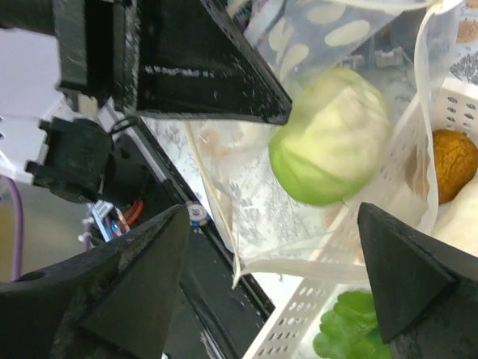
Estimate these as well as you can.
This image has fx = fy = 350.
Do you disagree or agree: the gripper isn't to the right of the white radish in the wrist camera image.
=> agree
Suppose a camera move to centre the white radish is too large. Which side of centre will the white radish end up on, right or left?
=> left
